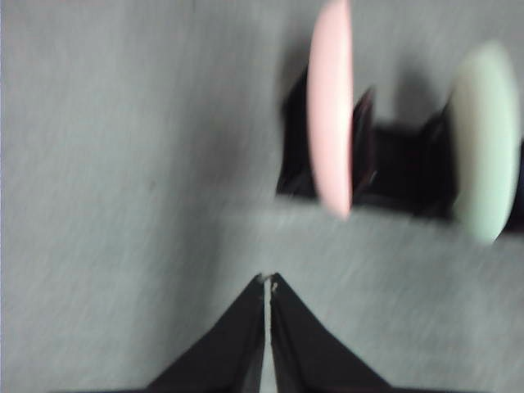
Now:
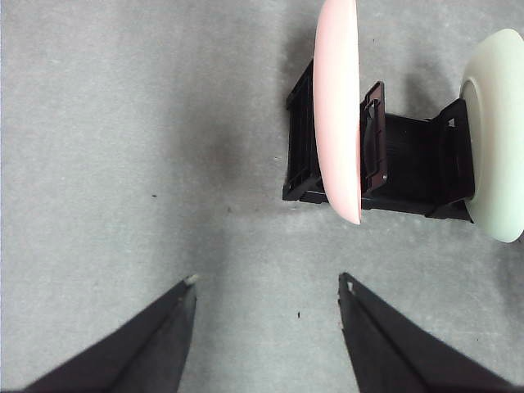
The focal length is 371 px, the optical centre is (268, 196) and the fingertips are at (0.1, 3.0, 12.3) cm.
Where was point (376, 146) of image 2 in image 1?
[366, 145]
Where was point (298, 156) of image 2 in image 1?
[292, 153]
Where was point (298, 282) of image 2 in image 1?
[289, 272]
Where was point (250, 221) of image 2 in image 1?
[245, 212]
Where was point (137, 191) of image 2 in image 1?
[137, 180]
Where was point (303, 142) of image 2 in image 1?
[297, 142]
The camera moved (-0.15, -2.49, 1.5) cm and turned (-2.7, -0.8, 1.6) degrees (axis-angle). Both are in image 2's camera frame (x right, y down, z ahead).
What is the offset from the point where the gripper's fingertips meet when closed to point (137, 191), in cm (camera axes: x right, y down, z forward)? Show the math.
Match in image 1: (137, 180)
Lens distortion: small
Corrected for the turn = (137, 180) rotated by (2.7, 0.8, -1.6) degrees = (142, 166)
Shift in y = 166 − 191 = -25 px
Pixels from centre = 166 − 196 = -30 px
Depth = (focal length × move down − pixels from centre × move ahead) ÷ shift = (371 × (-2.49) − (-30) × 1.5) ÷ (-25) = (-923.79 − (-45)) ÷ (-25) = -878.79 ÷ (-25) = 35.2 cm
Right of the camera = (x − centre x) × depth ÷ focal length = (137 − 268) × 35.2 ÷ 371 = -12.4 cm
Down from the camera = (y − centre y) × depth ÷ focal length = (191 − 196) × 35.2 ÷ 371 = -0.5 cm
From the fingertips = (right, down, depth) − fingertips = (-12.4, -0.5, 35.2) − (0.1, 3.0, 12.3) = (-12.5, -3.5, 22.9) cm
Would the fingertips close on that exact spot? no
